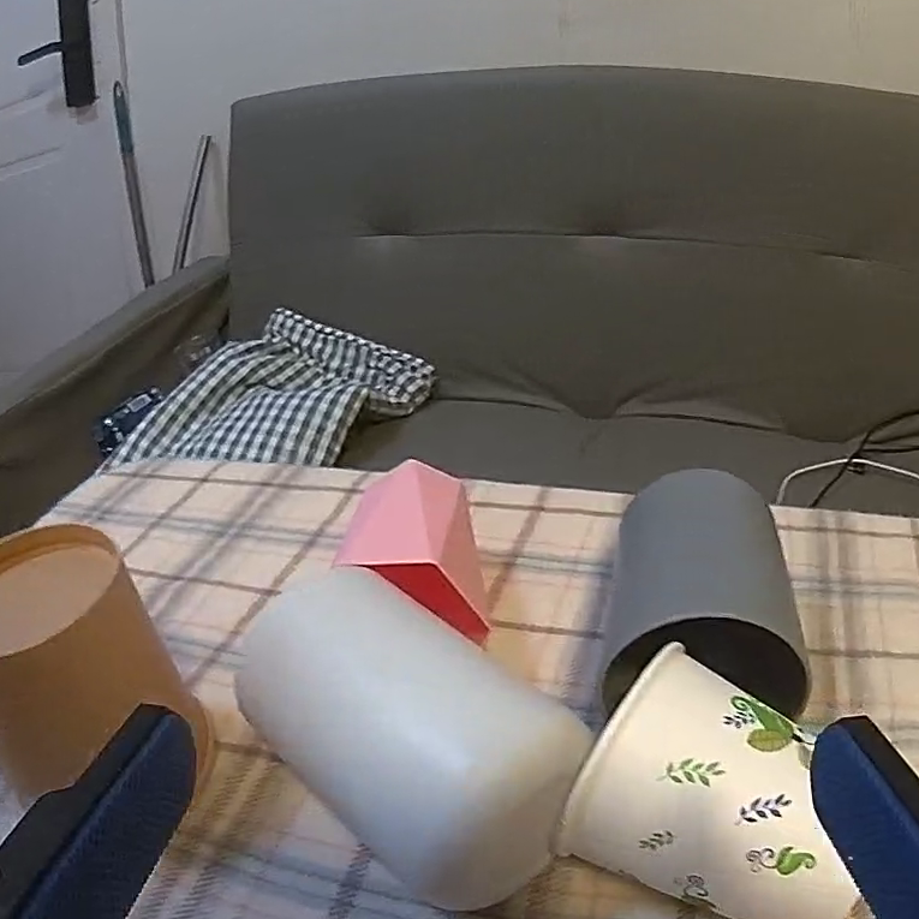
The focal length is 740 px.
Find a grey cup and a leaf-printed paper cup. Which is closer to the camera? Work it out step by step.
Grey cup: pixel (703, 580), depth ≈ 23.0 cm
Leaf-printed paper cup: pixel (690, 797), depth ≈ 17.2 cm
Depths: 17.2 < 23.0
Closer to the camera: leaf-printed paper cup
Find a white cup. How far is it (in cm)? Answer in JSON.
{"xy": [430, 747], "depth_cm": 18.3}
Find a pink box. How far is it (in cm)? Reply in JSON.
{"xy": [410, 531], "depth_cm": 27.4}
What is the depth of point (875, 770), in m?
0.087
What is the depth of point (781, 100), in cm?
74.8
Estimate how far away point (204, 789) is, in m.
0.238
